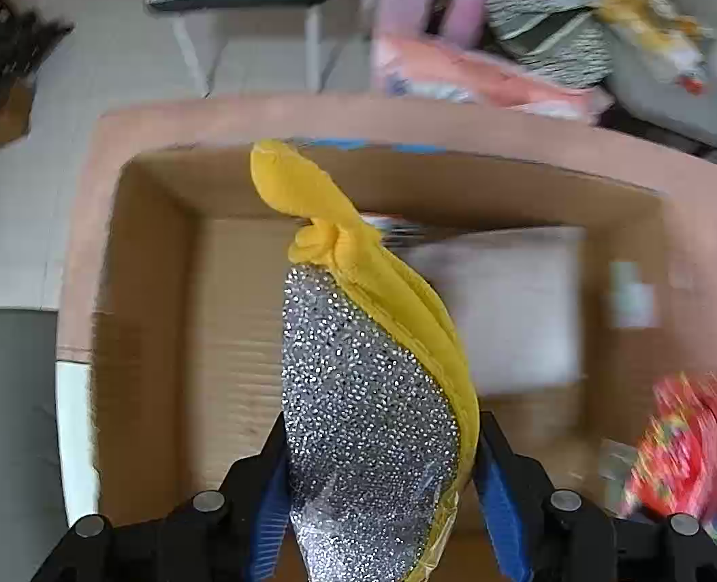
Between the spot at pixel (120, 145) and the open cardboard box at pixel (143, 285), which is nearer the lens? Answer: the open cardboard box at pixel (143, 285)
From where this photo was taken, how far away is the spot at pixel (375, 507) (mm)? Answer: 93 mm
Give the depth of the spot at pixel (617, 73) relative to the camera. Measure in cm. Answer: 69.3 cm
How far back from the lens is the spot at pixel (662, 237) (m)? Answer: 0.216 m
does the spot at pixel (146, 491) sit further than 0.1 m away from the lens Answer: yes
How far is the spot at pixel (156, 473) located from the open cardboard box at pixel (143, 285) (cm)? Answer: 12.5 cm
